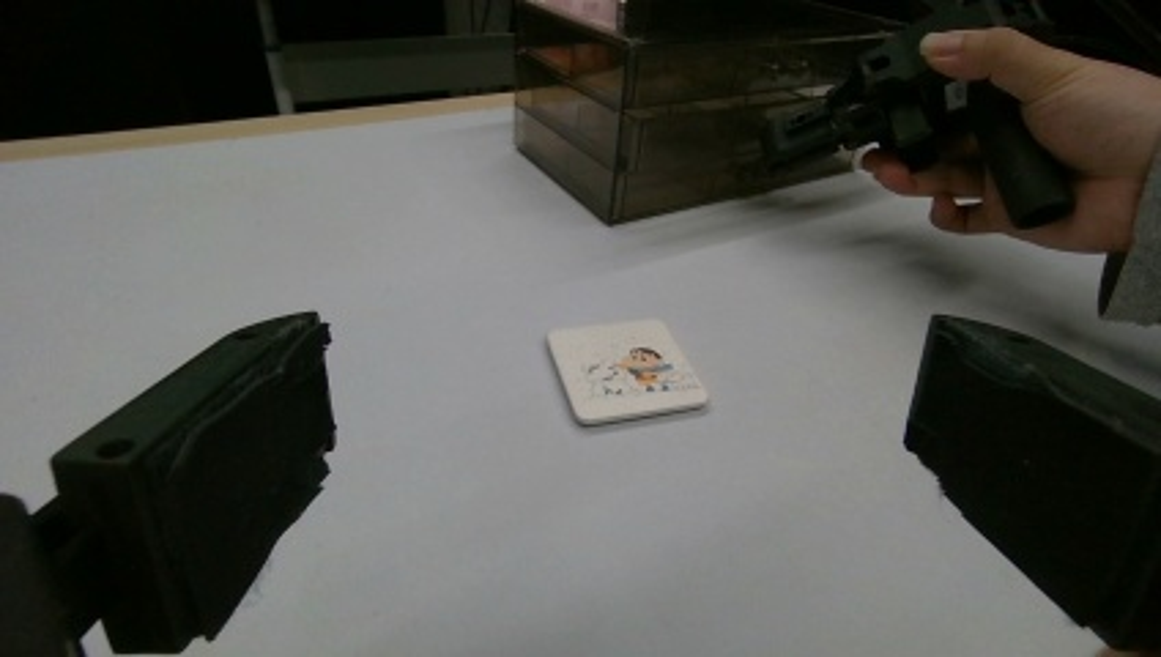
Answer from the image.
**How wide must the gripper open to fit around the small white picture card? Round it. Tell me briefly.**
I'd estimate 0.06 m.

